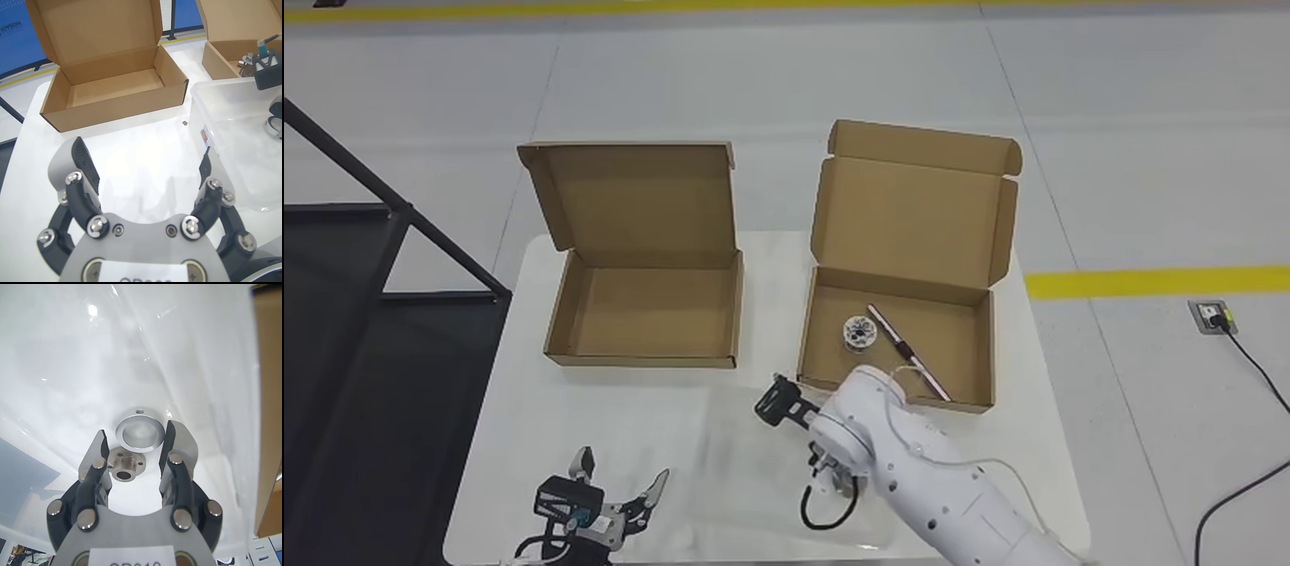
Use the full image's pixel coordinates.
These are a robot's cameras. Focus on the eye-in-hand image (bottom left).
How far do you reckon the little flanged metal hub at pixel (x=125, y=468) is from the surface at (x=51, y=400)? Tell me briefly. -> Around 11.6 centimetres, point to point.
How far do you reckon the surface at (x=40, y=457) is from the surface at (x=119, y=459)? Tell me briefly. -> Around 13.1 centimetres, point to point.
How far do you reckon the surface at (x=167, y=391) is from the surface at (x=184, y=536)? Tell me briefly. -> Around 10.7 centimetres, point to point.
How far do you reckon the surface at (x=88, y=430) is from the surface at (x=186, y=490)? Tell me briefly. -> Around 13.0 centimetres, point to point.
